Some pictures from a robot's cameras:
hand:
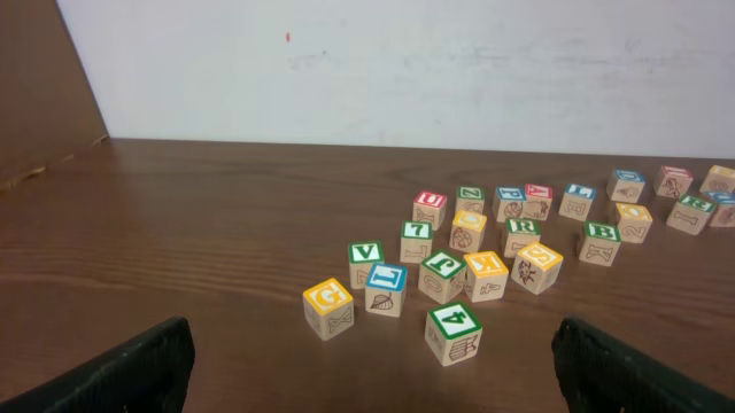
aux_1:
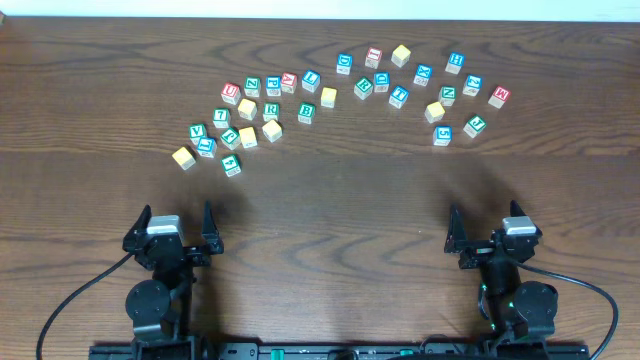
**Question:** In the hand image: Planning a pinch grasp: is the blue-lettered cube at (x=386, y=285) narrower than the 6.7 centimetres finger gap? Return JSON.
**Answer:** {"answer": true}

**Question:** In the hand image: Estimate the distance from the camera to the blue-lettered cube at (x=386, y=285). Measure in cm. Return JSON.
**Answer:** {"answer_cm": 29.9}

